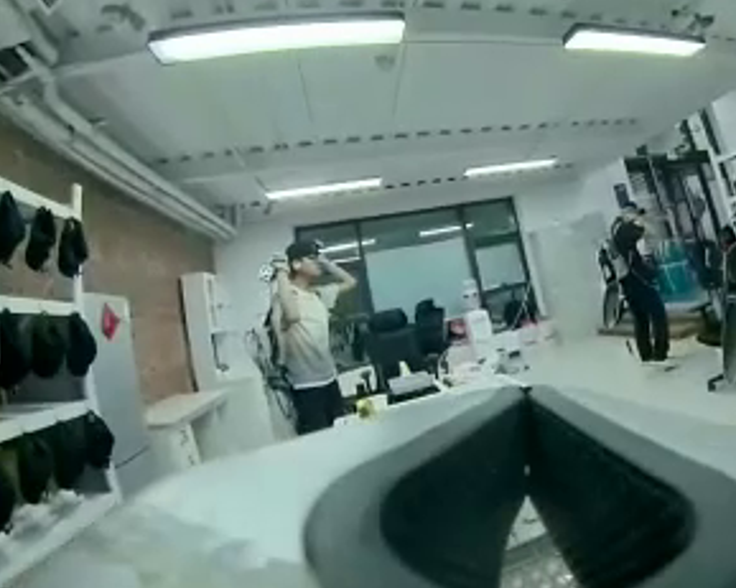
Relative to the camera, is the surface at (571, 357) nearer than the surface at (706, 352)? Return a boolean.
false
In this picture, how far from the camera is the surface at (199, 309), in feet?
Maybe 14.2 feet.
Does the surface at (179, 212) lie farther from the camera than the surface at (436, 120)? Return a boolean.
true
